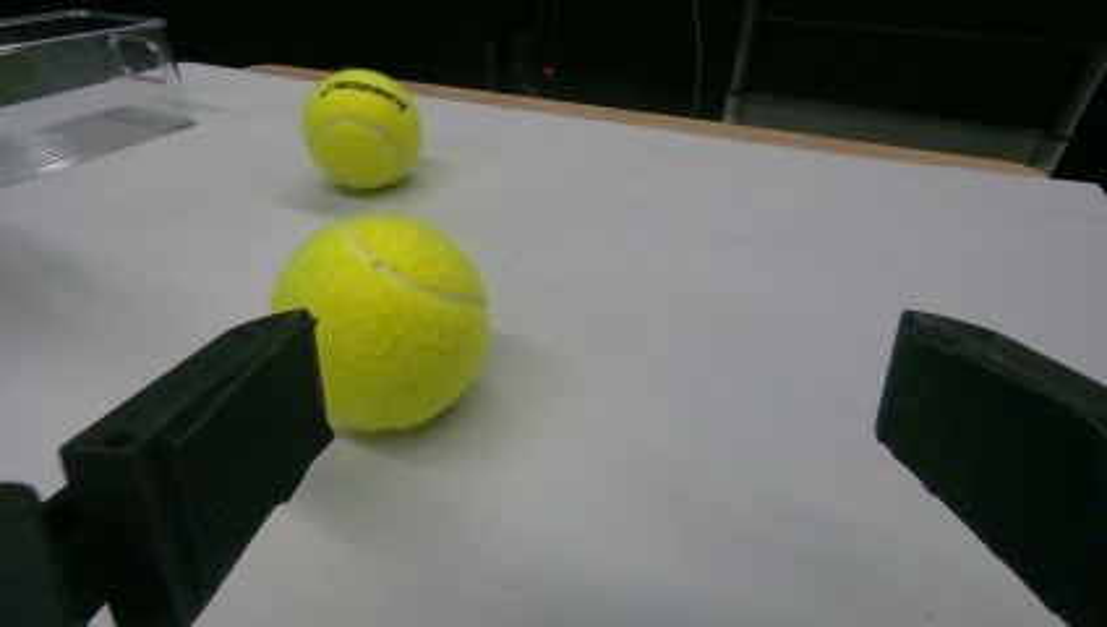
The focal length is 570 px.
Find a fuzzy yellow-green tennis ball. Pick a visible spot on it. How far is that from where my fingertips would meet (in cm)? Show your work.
Where the fingertips would meet: pixel (597, 346), depth ≈ 11.2 cm
Fuzzy yellow-green tennis ball: pixel (364, 121), depth ≈ 29.8 cm
Forward = object depth - fingertip depth = 29.8 - 11.2 = 18.6 cm
Right of the fingertips ≈ -10.8 cm
Down from the fingertips ≈ -10.7 cm
Total distance = √(forward² + right² + down²) = √(18.6² + (-10.8)² + (-10.7)²) = 24.0 cm
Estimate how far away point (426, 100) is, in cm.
49.3
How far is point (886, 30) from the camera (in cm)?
133.0
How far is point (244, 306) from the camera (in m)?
0.244
